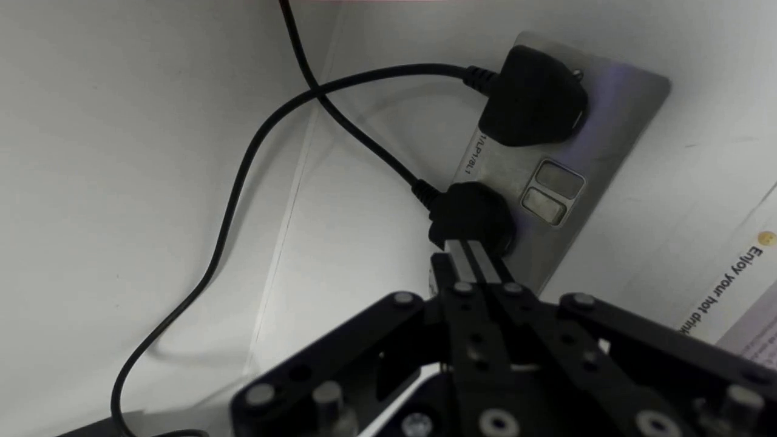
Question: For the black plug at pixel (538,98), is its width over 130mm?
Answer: nope

